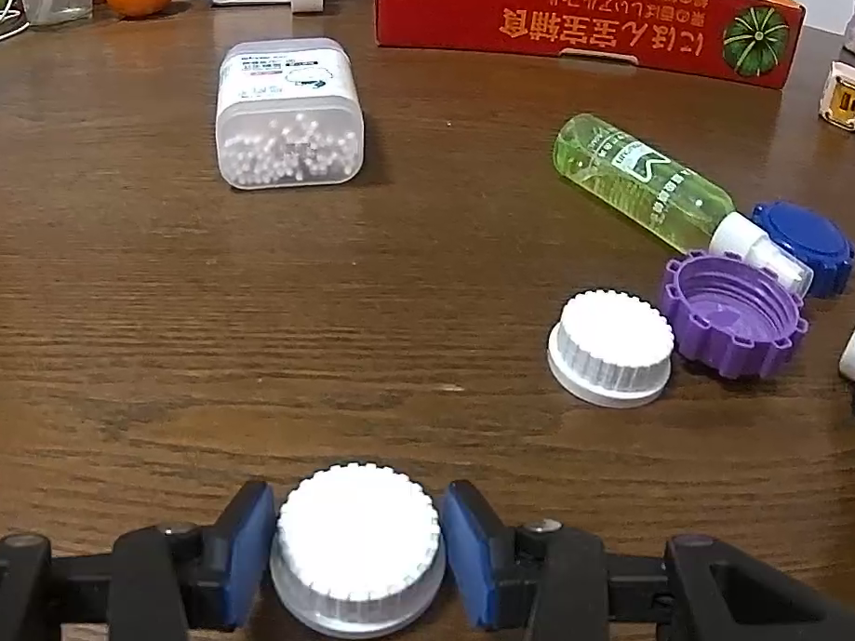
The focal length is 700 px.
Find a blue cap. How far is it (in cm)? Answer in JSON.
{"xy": [808, 247], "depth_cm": 24.7}
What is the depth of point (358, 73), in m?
0.419
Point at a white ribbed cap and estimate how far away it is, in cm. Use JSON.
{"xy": [358, 545], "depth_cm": 14.2}
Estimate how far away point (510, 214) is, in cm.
29.0
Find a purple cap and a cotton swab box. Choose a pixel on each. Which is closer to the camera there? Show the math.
Purple cap: at (733, 317), depth: about 21.7 cm
Cotton swab box: at (288, 117), depth: about 28.5 cm
Depths: 21.7 < 28.5
Closer: purple cap
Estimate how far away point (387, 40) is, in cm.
46.0
